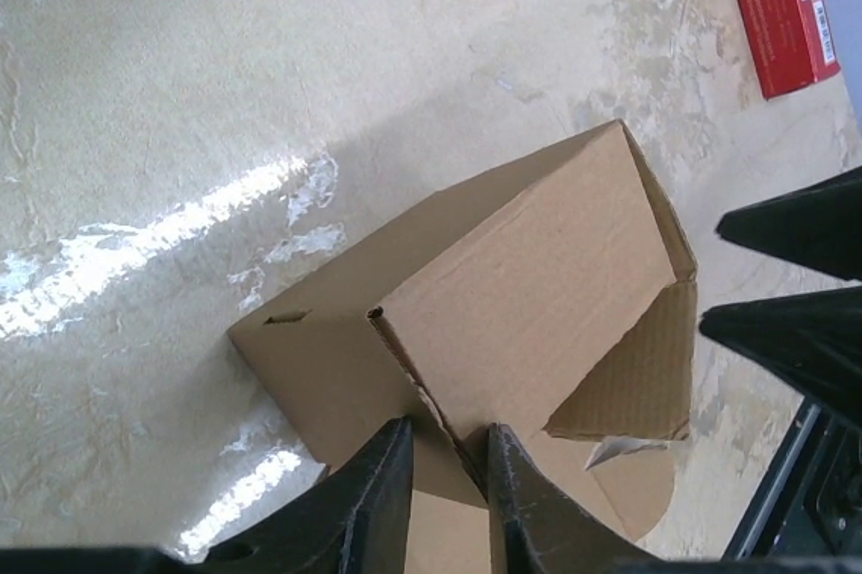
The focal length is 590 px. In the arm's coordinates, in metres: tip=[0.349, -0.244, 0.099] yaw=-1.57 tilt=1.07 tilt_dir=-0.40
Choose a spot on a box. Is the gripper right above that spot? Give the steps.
Box: at (782, 5)
Where the gripper would land: (448, 432)
Gap right in the picture: about 0.326 m
Gap up in the picture: about 0.288 m
Picture right, in the arm's axes = (cos(yaw), sin(yaw)) = (cos(-1.57), sin(-1.57)) = (0.001, -1.000)
Picture up, in the arm's axes = (-sin(yaw), cos(yaw)) = (1.000, 0.001)
Move = gap right * picture right + gap up * picture up = 0.326 * (0.001, -1.000) + 0.288 * (1.000, 0.001) = (0.288, -0.326) m
Goal = tip + move = (0.349, -0.244) + (0.288, -0.326) = (0.637, -0.570) m
Distance to move = sqrt(0.288^2 + (-0.326)^2) = 0.435 m
Lined up (within 0.02 m)? 0.435 >= 0.02, so no
